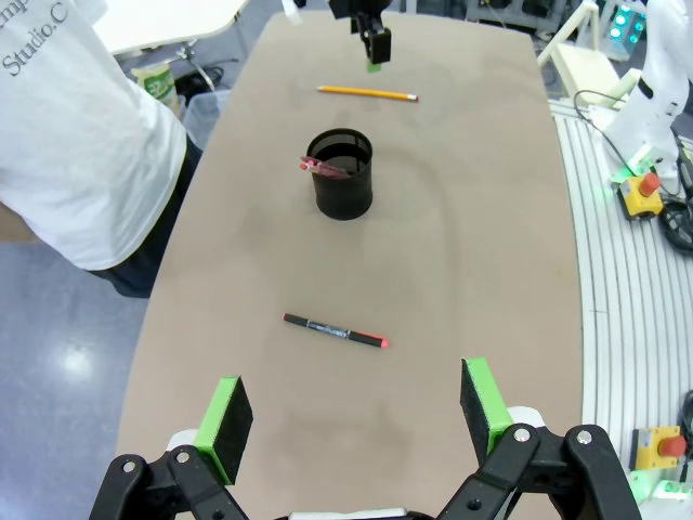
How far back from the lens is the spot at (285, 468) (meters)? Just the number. 0.425
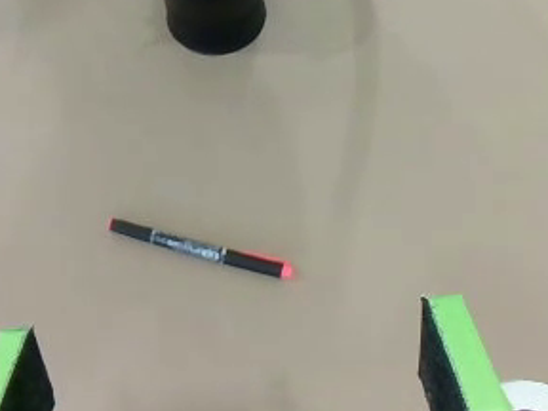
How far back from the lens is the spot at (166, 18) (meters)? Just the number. 0.550
